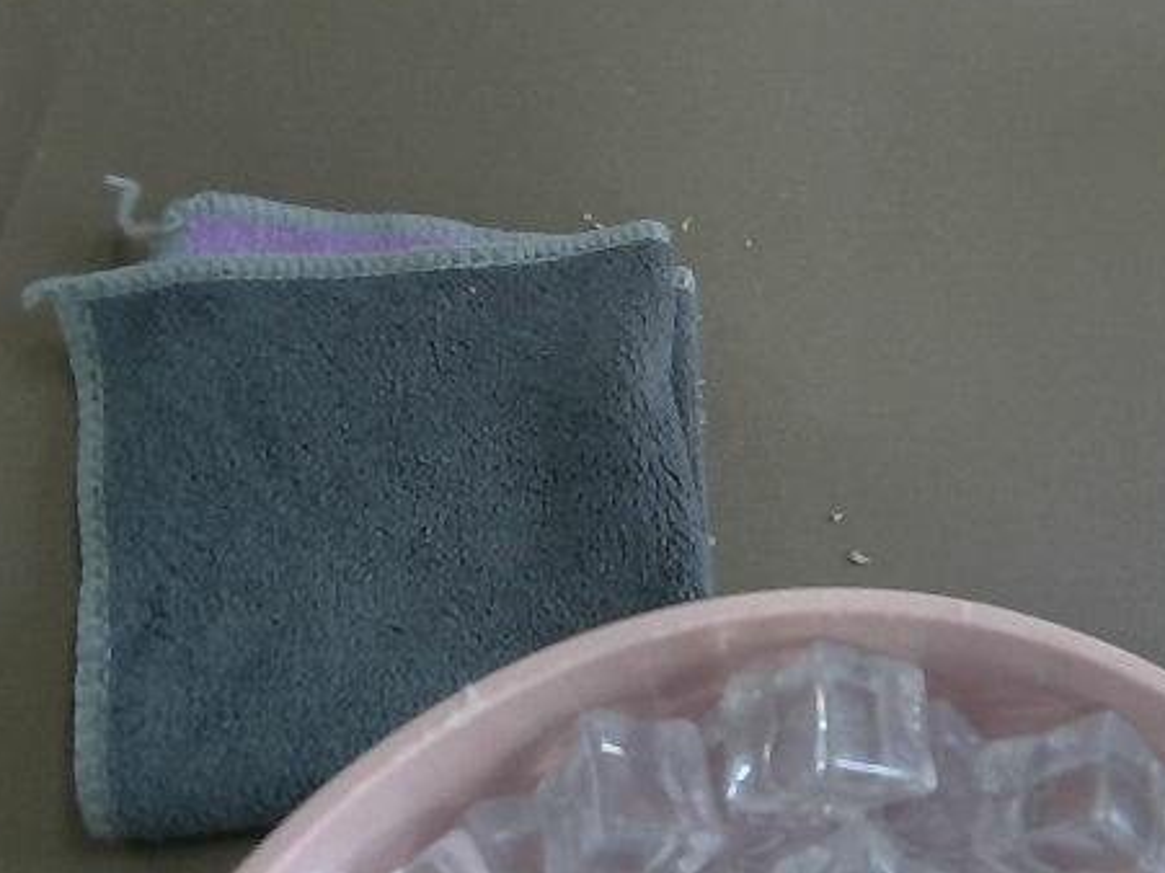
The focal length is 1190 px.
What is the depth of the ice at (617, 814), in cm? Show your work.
True size ≈ 2.7 cm
Edge pixels: (543, 814), (719, 814)
Apparent size = 719 - 543 = 176 px
Distance = focal length × true size / apparent size = 1190 × 2.7 / 176 = 18.3 cm
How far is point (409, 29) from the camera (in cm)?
28.6
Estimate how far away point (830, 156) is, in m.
0.296
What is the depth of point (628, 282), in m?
0.262
